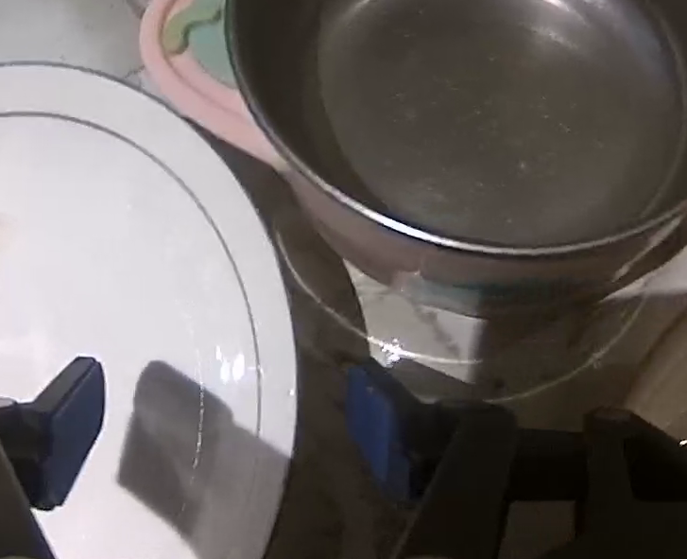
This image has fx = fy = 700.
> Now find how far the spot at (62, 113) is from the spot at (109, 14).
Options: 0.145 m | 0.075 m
0.075 m
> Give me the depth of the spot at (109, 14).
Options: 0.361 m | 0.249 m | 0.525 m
0.249 m
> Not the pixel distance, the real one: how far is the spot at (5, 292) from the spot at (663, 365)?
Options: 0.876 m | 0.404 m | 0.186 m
0.186 m
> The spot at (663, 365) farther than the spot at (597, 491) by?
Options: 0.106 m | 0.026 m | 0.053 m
0.053 m
